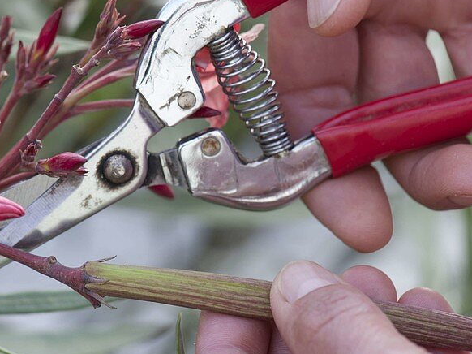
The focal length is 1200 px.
The range from the camera to the metal spring is 0.300 m.
The length of the metal spring is about 0.033 m.
